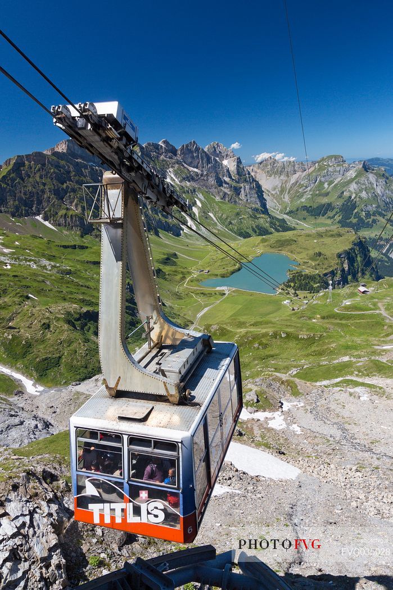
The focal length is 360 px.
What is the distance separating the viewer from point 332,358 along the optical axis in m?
55.8

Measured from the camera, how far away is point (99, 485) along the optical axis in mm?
11000

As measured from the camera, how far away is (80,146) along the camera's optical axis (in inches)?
382

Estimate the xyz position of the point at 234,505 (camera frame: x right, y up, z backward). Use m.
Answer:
(2.32, -12.98, -21.89)

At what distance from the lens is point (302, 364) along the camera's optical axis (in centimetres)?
5766

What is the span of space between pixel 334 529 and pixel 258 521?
162 inches

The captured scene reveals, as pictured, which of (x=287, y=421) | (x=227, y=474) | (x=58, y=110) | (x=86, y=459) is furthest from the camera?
(x=287, y=421)

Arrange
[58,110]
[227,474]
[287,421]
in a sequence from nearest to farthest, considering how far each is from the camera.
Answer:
[58,110] → [227,474] → [287,421]

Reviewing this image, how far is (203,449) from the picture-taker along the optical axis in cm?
1082

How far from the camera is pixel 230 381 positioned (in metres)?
14.8

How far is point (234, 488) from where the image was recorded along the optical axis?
77.6 ft

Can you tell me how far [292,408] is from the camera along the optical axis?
38594 mm

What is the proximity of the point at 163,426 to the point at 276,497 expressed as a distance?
55.7 ft

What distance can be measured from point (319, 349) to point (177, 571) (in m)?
56.7

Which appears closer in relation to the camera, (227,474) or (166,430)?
(166,430)

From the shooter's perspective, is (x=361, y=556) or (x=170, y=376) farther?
(x=361, y=556)

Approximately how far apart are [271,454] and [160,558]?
2035 cm

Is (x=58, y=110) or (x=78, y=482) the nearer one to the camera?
(x=58, y=110)

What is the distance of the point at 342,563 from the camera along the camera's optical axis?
16.6 m

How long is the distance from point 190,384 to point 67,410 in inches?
2019

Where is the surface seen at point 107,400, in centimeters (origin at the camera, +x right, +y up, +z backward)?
(-304, -361, -1209)

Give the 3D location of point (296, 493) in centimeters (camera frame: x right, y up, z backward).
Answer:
(656, -1307, -2342)

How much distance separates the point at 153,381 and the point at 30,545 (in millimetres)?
8758
